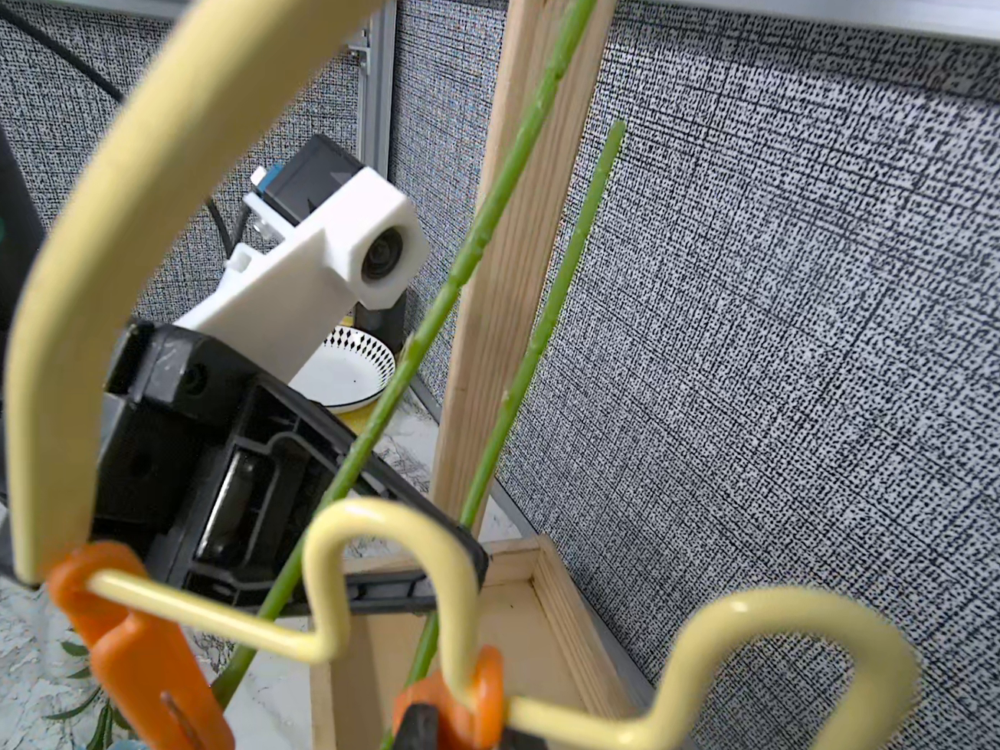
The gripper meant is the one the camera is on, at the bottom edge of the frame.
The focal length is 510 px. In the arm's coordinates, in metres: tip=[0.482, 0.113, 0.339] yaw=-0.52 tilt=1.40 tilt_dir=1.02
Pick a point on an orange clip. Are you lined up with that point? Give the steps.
Orange clip: pixel (468, 738)
Spot straight below the gripper: (467, 737)
Error right in the image ≈ -0.002 m
Error up in the image ≈ -0.005 m
Image right, in the arm's axes = (cos(yaw), sin(yaw)) = (cos(-0.52), sin(-0.52)) = (0.868, -0.497)
Image up, in the arm's axes = (-sin(yaw), cos(yaw)) = (0.497, 0.868)
Move = error right × image right + error up × image up = -0.002 × (0.868, -0.497) + (-0.005) × (0.497, 0.868) = (-0.004, -0.003) m
New position = tip + move = (0.482, 0.113) + (-0.004, -0.003) = (0.478, 0.110) m
Length of the move = √((-0.004)² + (-0.003)²) = 0.005 m
Lined up (within 0.02 m)? 0.005 < 0.02, so yes
